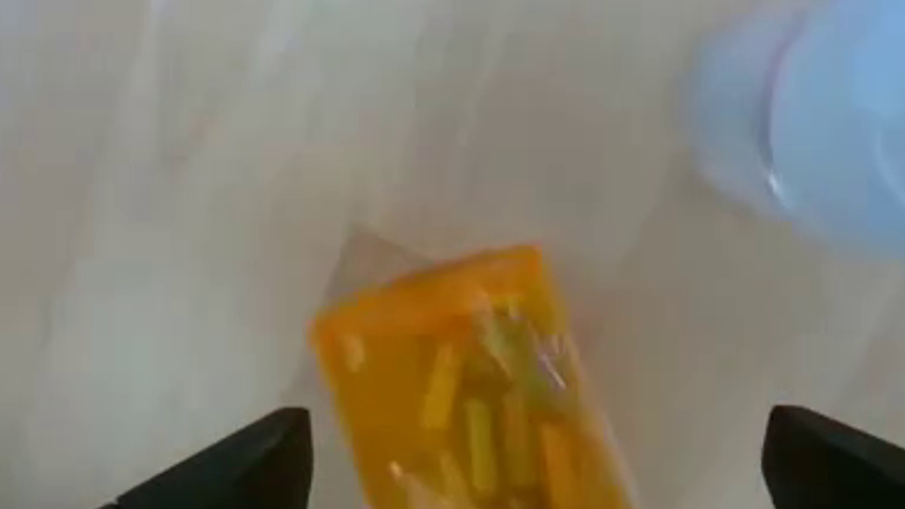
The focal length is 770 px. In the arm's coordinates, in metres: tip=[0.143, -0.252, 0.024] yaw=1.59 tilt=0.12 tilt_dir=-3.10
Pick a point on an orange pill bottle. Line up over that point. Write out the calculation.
Orange pill bottle: pixel (498, 481)
Where the gripper would land: (530, 446)
Offset right in the picture ~ -0.004 m
Offset up in the picture ~ -0.005 m
Picture right, in the arm's axes = (cos(yaw), sin(yaw)) = (cos(1.59), sin(1.59)) = (-0.019, 1.000)
Picture up, in the arm's axes = (-sin(yaw), cos(yaw)) = (-1.000, -0.019)
Move = offset right * picture right + offset up * picture up = -0.004 * (-0.019, 1.000) + (-0.005) * (-1.000, -0.019) = (0.005, -0.004) m
Goal = tip + move = (0.143, -0.252) + (0.005, -0.004) = (0.148, -0.256) m
Distance to move = sqrt(0.005**2 + (-0.004)**2) = 0.006 m
Already lined up (within 0.02 m)? 0.006 < 0.02, so yes
